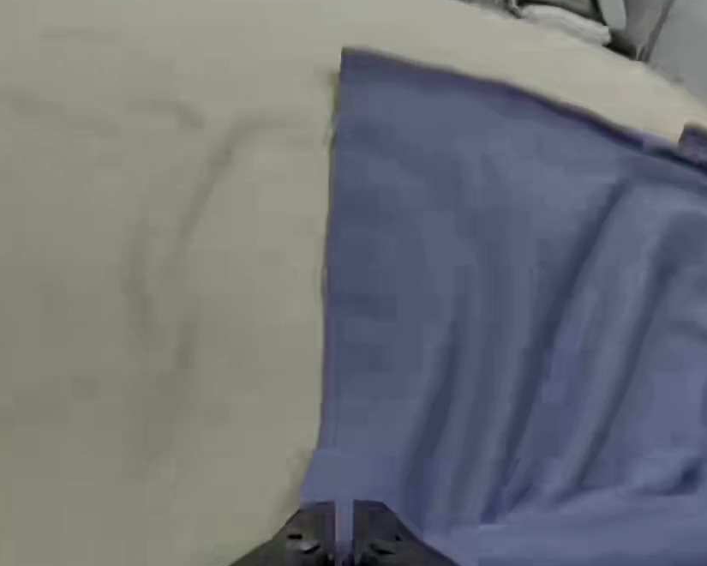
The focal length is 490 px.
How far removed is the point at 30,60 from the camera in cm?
33.7

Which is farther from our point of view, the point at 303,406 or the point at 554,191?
the point at 554,191

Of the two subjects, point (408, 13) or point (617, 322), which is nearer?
point (617, 322)

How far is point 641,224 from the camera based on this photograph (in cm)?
29.6

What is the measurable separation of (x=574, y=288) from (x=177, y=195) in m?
0.207

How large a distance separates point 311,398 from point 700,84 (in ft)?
11.022

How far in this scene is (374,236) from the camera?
0.759ft

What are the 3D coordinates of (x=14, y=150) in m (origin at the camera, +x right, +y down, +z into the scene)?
(-0.199, -0.080, 0.235)

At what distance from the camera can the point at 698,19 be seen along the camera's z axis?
2.297 meters

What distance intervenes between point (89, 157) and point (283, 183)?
0.112m

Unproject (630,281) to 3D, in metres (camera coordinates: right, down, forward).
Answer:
(0.157, -0.001, 0.249)

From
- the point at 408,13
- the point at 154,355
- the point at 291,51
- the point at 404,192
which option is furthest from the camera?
the point at 408,13

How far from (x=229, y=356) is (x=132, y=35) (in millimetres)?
392

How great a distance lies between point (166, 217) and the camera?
0.705ft

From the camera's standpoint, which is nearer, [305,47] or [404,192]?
[404,192]

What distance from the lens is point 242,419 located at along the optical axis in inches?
5.96

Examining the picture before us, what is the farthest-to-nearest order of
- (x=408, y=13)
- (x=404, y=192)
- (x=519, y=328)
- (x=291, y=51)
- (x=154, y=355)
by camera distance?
(x=408, y=13)
(x=291, y=51)
(x=404, y=192)
(x=519, y=328)
(x=154, y=355)

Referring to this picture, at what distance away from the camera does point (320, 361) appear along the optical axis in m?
0.175

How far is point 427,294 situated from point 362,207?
6.3cm

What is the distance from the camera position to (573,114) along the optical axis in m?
0.406

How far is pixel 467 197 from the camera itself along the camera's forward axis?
0.270 meters

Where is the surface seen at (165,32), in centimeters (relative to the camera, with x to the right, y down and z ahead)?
(-18.3, -24.8, 41.5)

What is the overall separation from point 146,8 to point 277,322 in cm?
49.7
